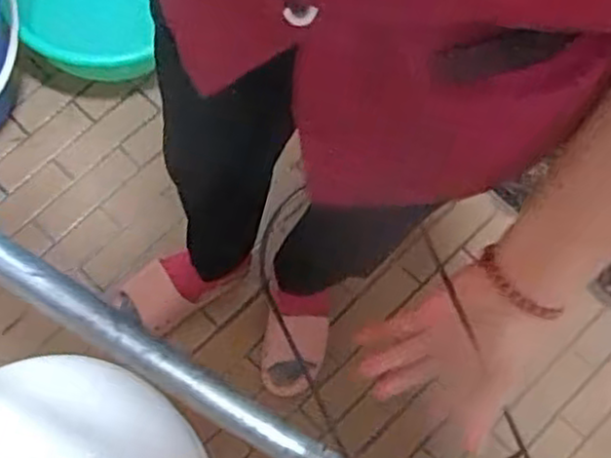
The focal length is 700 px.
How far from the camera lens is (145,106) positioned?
1.268 m

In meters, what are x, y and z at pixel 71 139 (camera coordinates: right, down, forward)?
(-0.414, -0.153, 1.236)

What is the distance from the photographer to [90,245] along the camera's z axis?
3.765 feet

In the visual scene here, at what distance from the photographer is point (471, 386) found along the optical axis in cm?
119.2

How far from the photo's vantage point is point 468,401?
1.179 metres

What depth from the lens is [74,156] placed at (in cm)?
122.2

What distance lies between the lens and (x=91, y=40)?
131.5cm

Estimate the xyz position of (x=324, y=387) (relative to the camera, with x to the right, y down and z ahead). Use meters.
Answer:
(0.029, 0.259, 1.130)

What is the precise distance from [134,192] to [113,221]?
6.4 centimetres

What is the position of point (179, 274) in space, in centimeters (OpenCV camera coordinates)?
(-20.9, 7.7, 114.4)

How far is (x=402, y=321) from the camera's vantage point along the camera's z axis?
3.887 ft

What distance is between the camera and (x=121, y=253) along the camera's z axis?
1138mm

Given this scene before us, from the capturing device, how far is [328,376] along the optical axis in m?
1.134
